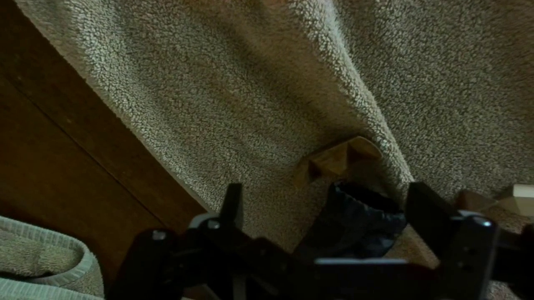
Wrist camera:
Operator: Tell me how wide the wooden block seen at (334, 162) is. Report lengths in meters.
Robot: My estimate is 0.028 meters.
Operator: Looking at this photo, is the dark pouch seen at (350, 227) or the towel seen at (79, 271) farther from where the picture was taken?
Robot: The towel is further.
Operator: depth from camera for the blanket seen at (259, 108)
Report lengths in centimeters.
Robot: It's 25.6 centimeters away.
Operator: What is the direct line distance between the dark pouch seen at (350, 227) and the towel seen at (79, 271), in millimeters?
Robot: Approximately 272 millimeters.
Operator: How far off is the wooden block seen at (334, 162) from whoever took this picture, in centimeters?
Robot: Depth: 25.3 centimeters.
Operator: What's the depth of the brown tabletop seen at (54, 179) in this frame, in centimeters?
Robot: Depth: 29.1 centimeters.
